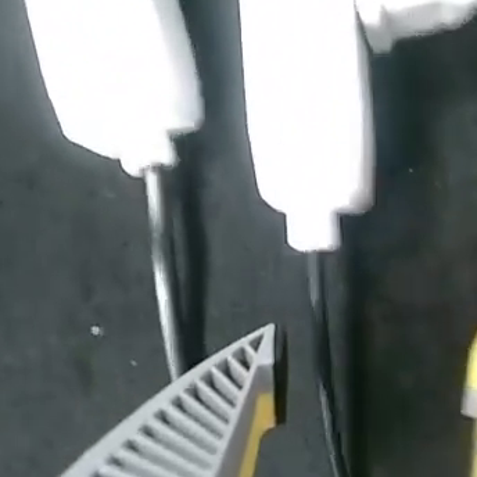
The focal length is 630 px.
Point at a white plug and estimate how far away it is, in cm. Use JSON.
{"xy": [113, 46], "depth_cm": 13.3}
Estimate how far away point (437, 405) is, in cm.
13.0
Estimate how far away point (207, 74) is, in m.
0.149
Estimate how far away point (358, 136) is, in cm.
11.6
